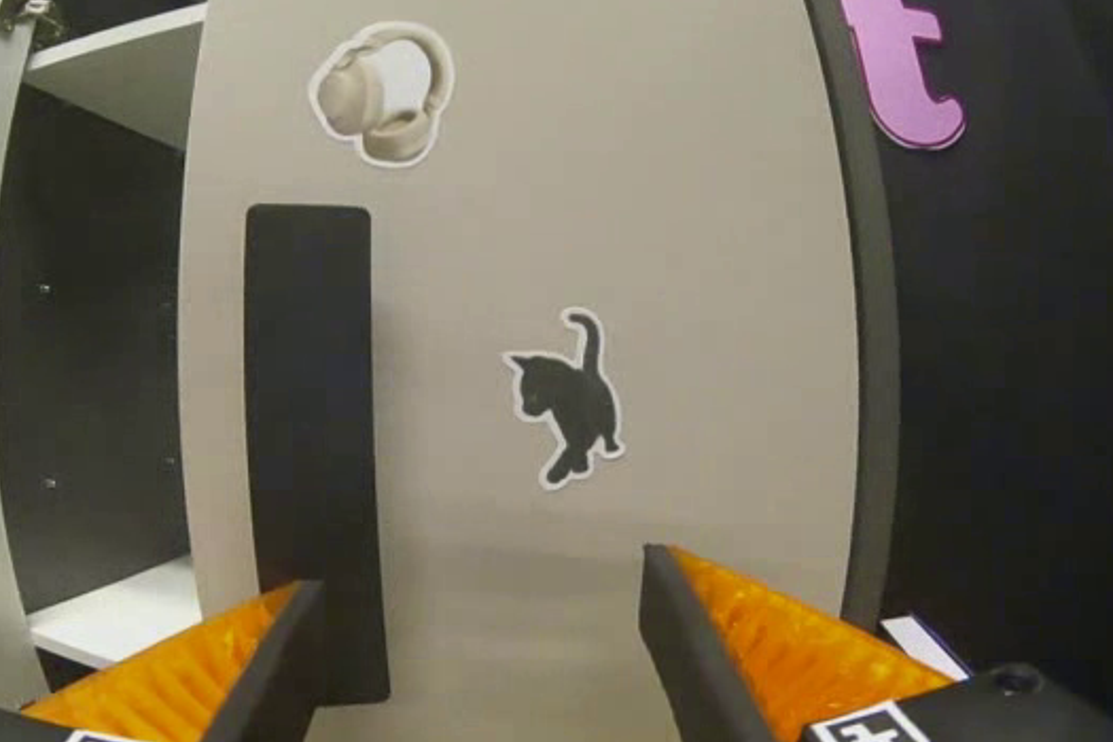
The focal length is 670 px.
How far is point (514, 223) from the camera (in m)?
0.226
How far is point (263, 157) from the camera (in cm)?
22.5
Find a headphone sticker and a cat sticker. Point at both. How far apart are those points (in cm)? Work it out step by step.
Headphone sticker: at (382, 94), depth ~ 23.0 cm
Cat sticker: at (564, 397), depth ~ 22.0 cm
Difference across the image ~ 13.5 cm
Depth difference = 23.0 - 22.0 = 1.0 cm
Total distance = sqrt(difference across the image**2 + depth difference**2) = sqrt(13.5**2 + 1.0**2) = 13.5 cm
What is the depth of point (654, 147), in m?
0.230
